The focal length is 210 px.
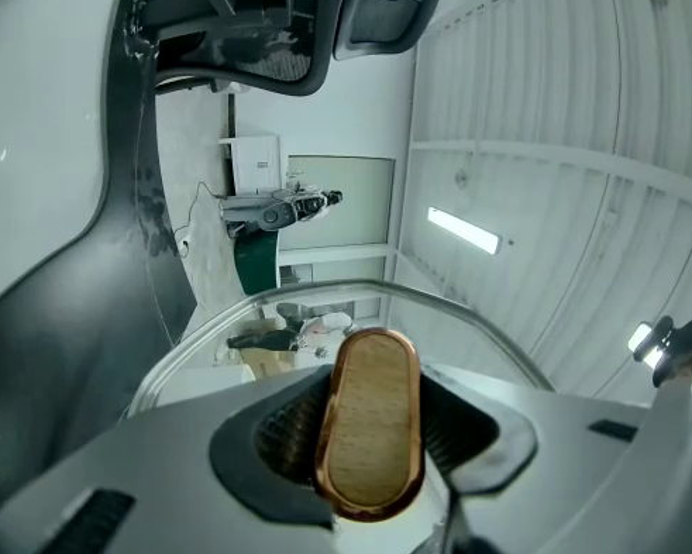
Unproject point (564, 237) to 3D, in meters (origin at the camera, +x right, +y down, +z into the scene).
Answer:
(1.782, -0.295, 1.193)

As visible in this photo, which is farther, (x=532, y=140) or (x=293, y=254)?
(x=293, y=254)

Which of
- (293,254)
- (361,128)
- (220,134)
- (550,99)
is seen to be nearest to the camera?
(550,99)

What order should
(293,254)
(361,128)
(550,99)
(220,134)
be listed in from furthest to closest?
(293,254), (361,128), (220,134), (550,99)

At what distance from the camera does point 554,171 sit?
1145 mm

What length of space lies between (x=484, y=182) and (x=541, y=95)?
1104mm

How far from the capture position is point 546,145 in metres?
1.031

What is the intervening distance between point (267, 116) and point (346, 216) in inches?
78.67

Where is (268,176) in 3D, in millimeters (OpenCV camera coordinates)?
(-998, -1231, 2462)

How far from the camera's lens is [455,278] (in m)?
2.708

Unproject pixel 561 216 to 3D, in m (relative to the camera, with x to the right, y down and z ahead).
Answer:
(1.763, -0.476, 1.182)

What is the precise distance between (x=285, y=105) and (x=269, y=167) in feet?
3.305

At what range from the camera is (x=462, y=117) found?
2010mm

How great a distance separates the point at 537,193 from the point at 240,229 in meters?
3.404

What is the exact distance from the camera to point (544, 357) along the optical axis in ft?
4.817

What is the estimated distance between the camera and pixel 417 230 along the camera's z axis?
11.563ft

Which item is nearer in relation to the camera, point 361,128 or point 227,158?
point 227,158

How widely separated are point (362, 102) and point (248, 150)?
6.008 feet

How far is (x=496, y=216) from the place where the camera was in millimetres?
1878

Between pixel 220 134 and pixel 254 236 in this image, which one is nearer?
pixel 220 134

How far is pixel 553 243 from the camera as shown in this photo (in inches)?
51.46

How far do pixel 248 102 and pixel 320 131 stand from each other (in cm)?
109.9

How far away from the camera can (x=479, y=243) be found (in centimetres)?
178.1
